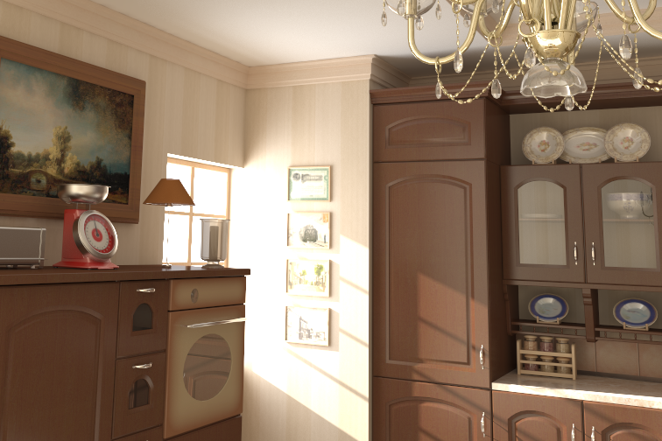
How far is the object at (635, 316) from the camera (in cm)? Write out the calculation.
Opposite edges: (613, 314), (657, 314)
Actual size ≈ 22.2 cm
Apparent size = 657 - 613 = 44 px
Focal length ≈ 780 px
Distance from the camera = focal length * actual size / apparent size = 780 * 22.2 / 44 = 393.5 cm
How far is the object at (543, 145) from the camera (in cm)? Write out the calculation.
Opposite edges: (522, 145), (564, 145)
Actual size ≈ 22.7 cm
Apparent size = 564 - 522 = 42 px
Distance from the camera = focal length * actual size / apparent size = 780 * 22.7 / 42 = 421.6 cm
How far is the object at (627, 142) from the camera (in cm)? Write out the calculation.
Opposite edges: (604, 142), (650, 142)
Actual size ≈ 23.4 cm
Apparent size = 650 - 604 = 46 px
Distance from the camera = focal length * actual size / apparent size = 780 * 23.4 / 46 = 396.8 cm
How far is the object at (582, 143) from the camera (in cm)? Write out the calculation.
Opposite edges: (560, 156), (610, 156)
Actual size ≈ 26.3 cm
Apparent size = 610 - 560 = 50 px
Distance from the camera = focal length * actual size / apparent size = 780 * 26.3 / 50 = 410.3 cm
